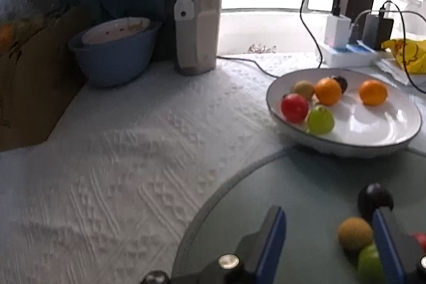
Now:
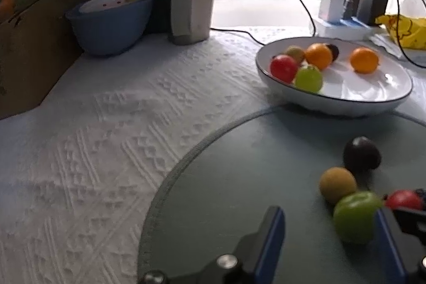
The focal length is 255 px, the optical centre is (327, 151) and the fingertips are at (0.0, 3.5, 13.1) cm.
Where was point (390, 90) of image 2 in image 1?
[400, 128]
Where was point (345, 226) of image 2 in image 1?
[366, 271]
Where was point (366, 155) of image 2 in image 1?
[379, 202]
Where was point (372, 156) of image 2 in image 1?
[385, 202]
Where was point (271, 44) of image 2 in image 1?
[280, 78]
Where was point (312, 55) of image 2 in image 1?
[321, 90]
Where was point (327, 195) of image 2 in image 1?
[345, 245]
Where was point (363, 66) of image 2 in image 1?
[371, 99]
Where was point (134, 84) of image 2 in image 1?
[143, 122]
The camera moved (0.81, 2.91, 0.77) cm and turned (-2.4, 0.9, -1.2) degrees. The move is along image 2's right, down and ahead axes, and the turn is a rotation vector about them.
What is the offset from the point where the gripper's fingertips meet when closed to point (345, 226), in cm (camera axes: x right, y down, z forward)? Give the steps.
In image 1: (366, 271)
Lens distortion: too large to triangulate
Depth by eye ~ 13.9 cm
Right of the camera = (x - centre x) * depth / focal length = (345 - 327) * 13.9 / 255 = 1.0 cm
Down from the camera = (y - centre y) * depth / focal length = (226 - 151) * 13.9 / 255 = 4.1 cm
Offset = (right, down, depth) - fingertips = (1.0, 4.1, 13.9) - (0.0, 3.5, 13.1) = (1.0, 0.6, 0.8) cm
Between the fingers? maybe
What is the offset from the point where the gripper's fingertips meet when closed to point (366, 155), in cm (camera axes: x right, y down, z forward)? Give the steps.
In image 1: (379, 202)
Lens distortion: small
Without the rotation = (379, 202) rotated by (2.4, -0.9, 1.2) degrees = (374, 192)
Parallax in y = 192 - 155 = 37 px
Pixels from centre = 192 - 151 = 41 px
Depth = (focal length * move down - pixels from centre * move ahead) / parallax = (255 * 2.91 - 41 * 0.77) / 37 = (742.05 - 31.57) / 37 = 710.48 / 37 = 19.2 cm
Right of the camera = (x - centre x) * depth / focal length = (366 - 327) * 19.2 / 255 = 2.9 cm
Down from the camera = (y - centre y) * depth / focal length = (155 - 151) * 19.2 / 255 = 0.3 cm
Offset = (right, down, depth) - fingertips = (2.9, 0.3, 19.2) - (0.0, 3.5, 13.1) = (2.9, -3.2, 6.1) cm
Between the fingers? no
